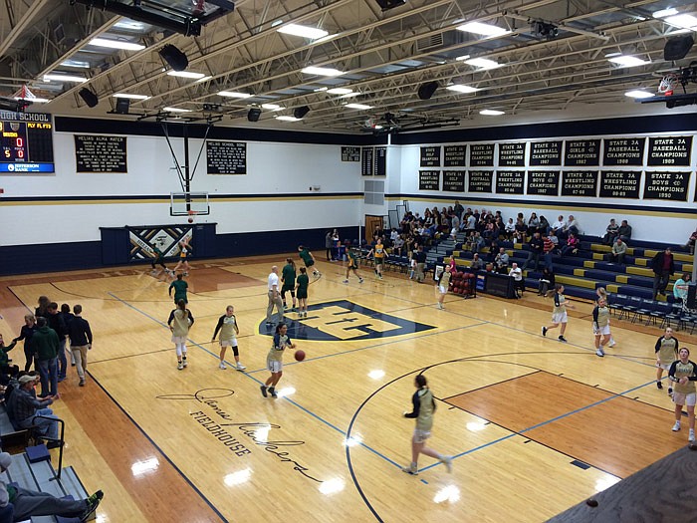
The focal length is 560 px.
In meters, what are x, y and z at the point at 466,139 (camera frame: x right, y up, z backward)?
(6.06, 6.24, -28.89)

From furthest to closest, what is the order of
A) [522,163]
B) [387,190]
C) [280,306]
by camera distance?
[387,190] > [522,163] > [280,306]

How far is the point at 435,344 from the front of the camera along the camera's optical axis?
48.2ft

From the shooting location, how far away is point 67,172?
79.5 feet

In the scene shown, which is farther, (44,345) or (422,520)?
(44,345)

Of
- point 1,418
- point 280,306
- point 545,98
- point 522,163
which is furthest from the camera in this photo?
point 522,163

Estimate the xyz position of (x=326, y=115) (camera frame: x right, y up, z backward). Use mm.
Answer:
(-1072, 7007, -26938)

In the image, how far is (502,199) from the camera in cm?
2733

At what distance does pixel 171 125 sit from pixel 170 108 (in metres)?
3.94

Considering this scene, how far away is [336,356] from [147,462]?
5.96 m

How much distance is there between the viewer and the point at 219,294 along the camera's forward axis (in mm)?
20469

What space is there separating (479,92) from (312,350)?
42.6ft

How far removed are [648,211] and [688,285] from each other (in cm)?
585

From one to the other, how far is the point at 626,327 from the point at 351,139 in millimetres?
20587

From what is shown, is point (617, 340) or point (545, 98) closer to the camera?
point (617, 340)

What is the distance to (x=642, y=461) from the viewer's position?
8562 millimetres

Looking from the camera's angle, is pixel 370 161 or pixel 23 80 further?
pixel 370 161

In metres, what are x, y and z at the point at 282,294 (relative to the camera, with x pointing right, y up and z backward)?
(-1.99, -0.99, -16.95)

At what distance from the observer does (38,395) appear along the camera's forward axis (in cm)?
1075

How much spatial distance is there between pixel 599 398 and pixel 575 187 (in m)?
15.1

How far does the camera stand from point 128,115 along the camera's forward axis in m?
25.2

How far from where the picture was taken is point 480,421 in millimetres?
9984

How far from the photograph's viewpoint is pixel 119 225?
2589cm
